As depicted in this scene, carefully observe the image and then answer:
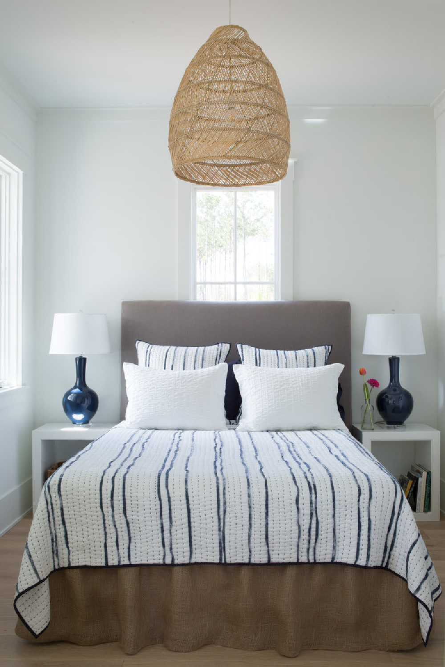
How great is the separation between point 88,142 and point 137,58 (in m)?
0.93

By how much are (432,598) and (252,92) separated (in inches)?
80.2

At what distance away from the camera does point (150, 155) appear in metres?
3.87

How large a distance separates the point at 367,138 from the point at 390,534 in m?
2.90

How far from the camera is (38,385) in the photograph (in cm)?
388

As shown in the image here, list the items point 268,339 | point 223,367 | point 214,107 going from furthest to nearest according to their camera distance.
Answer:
point 268,339 → point 223,367 → point 214,107

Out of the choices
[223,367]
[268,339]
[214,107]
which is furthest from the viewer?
[268,339]

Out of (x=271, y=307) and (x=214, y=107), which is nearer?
(x=214, y=107)

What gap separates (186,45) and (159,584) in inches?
111

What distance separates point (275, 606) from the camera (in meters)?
2.04

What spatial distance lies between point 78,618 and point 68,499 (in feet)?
1.54

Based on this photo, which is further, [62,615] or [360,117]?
[360,117]

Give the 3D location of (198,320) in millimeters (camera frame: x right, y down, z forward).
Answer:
(-175, -95, 3732)

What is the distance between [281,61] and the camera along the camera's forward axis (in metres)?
3.17

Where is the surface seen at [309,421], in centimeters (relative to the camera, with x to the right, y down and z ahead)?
(49, 49, 291)

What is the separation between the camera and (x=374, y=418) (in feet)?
12.6

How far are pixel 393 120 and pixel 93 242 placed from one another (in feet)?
7.91

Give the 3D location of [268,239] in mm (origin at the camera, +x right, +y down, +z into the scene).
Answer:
(346, -713, 3918)

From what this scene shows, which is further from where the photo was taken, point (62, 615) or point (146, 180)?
point (146, 180)

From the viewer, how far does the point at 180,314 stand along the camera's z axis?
3742mm

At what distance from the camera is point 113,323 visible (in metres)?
3.87

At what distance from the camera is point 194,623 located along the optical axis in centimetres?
203

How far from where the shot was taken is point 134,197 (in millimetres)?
3873
